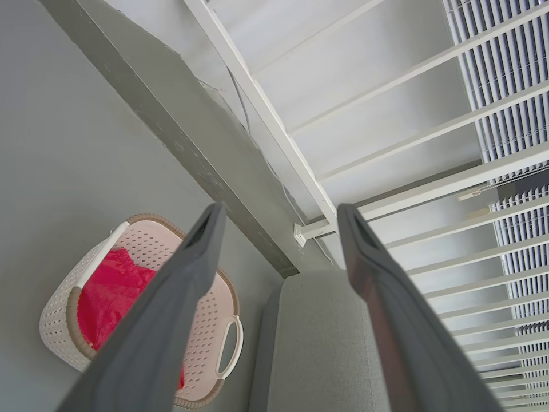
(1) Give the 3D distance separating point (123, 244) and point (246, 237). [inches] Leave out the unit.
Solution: 17.7
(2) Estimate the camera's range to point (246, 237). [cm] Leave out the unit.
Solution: 88.7
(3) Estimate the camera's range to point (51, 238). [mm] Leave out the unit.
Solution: 420
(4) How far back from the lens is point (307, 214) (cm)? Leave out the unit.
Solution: 121.1
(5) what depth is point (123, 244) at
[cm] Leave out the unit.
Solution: 47.1
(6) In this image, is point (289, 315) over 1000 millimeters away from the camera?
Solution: No
